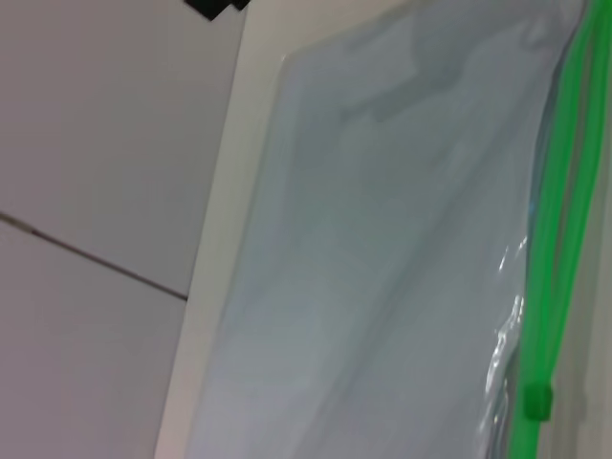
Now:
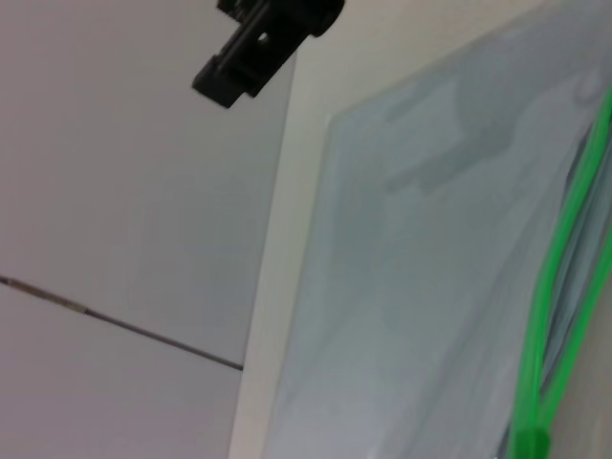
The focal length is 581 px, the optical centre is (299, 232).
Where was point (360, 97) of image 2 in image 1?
[314, 35]
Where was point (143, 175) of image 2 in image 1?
[91, 98]
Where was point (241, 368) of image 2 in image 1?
[186, 298]
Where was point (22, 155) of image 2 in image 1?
out of view
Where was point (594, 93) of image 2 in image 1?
[540, 40]
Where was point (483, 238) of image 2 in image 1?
[429, 174]
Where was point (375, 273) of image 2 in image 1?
[324, 206]
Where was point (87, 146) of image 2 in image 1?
[33, 63]
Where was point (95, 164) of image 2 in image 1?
[41, 83]
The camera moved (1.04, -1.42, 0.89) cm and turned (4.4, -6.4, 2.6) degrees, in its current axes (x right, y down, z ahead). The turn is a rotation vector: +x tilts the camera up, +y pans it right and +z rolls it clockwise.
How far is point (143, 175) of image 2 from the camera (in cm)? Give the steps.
Same point in image 1: (91, 98)
Lens distortion: small
Without the rotation = (91, 98) rotated by (-4.4, 6.4, -2.6) degrees = (159, 156)
Disparity in y = 156 - 175 = -19 px
Pixels from centre = 156 - 232 = -76 px
Depth = (focal length × move down - pixels from centre × move ahead) / disparity = (581 × (-1.42) - (-76) × 0.89) / (-19) = (-825.02 - (-67.64)) / (-19) = -757.38 / (-19) = 39.9 cm
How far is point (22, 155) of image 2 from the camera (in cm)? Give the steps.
Same point in image 1: out of view, so can't triangulate
Depth by eye ≈ 34.5 cm
